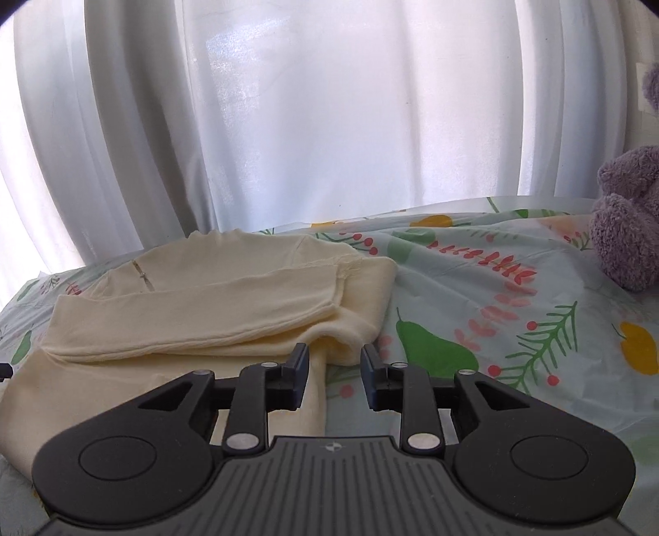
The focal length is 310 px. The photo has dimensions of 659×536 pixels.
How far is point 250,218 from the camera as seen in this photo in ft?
1.60

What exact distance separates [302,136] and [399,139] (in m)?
0.14

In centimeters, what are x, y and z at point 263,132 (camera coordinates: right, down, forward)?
(-10.2, -21.3, 39.9)

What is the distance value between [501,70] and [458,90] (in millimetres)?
78

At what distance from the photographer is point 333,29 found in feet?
1.00

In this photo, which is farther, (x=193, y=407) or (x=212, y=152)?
(x=212, y=152)

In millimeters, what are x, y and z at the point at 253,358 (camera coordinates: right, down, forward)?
(-66, 63, 242)

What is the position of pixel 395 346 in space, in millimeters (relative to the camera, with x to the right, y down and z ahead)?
(48, 52, 237)

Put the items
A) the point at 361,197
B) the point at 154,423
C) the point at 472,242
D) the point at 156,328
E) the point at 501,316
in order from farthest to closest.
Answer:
the point at 361,197 > the point at 472,242 > the point at 156,328 > the point at 501,316 > the point at 154,423

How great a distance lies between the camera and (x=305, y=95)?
369 mm

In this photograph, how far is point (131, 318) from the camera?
0.30 meters

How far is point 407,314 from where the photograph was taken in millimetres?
265

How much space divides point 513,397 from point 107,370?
338 mm

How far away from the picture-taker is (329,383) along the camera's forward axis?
0.721 ft

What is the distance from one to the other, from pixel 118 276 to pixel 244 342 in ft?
0.98

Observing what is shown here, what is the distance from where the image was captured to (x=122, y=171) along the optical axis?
389 mm

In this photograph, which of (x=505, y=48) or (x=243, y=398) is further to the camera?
(x=505, y=48)

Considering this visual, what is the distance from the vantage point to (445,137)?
1.298 ft

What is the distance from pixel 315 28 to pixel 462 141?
10.38 inches

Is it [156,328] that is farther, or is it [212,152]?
[212,152]

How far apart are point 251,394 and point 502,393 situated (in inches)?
2.71

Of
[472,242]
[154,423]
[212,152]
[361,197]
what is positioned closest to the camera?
[154,423]

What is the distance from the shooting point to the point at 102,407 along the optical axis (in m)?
0.21
